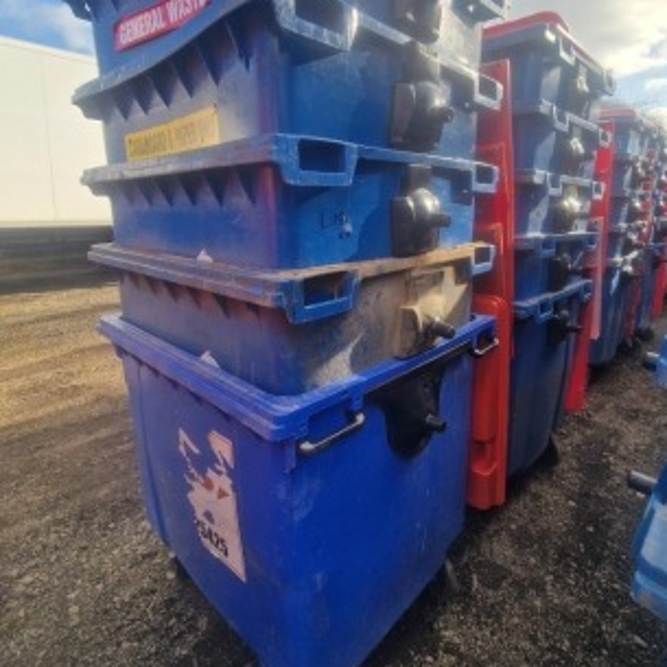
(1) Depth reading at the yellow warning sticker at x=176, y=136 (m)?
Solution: about 1.94 m
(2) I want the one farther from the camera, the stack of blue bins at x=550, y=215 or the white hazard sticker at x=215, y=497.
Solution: the stack of blue bins
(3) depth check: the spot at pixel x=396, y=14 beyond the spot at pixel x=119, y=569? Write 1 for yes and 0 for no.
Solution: 0
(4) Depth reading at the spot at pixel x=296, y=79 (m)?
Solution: about 1.56 m
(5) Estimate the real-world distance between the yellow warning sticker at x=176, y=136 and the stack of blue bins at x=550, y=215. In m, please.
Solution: about 2.22 m
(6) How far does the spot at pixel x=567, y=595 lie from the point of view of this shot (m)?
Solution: about 2.53 m
